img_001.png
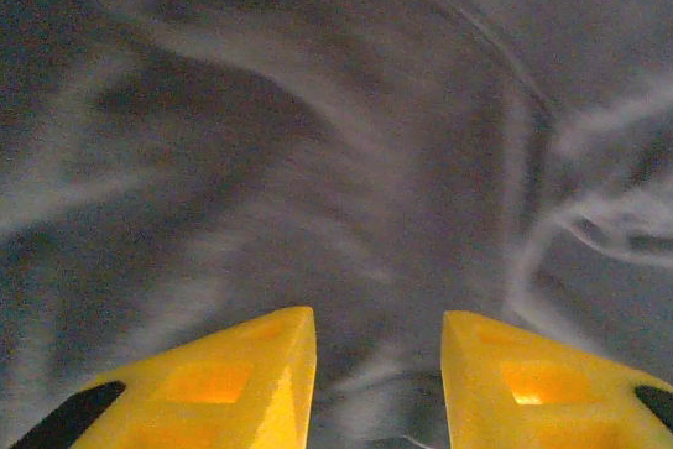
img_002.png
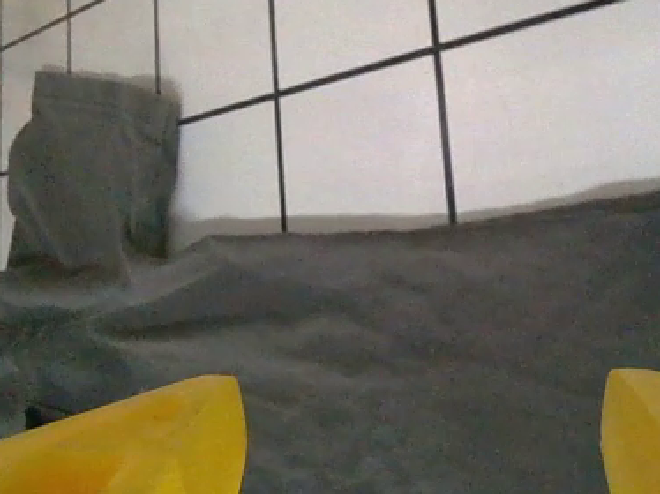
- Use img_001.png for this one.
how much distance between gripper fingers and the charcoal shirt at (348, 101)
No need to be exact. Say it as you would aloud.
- Three inches
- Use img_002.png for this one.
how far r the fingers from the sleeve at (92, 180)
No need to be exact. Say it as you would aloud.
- Sixteen inches
